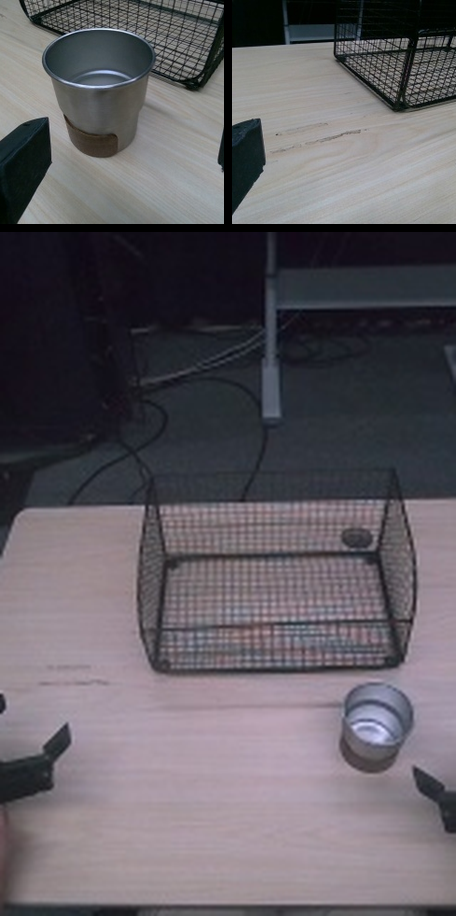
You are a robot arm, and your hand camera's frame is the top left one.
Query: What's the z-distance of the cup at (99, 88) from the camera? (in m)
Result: 0.118 m.
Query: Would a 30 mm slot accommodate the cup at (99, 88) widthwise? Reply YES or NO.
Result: NO.
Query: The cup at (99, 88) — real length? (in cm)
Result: 10.5 cm.
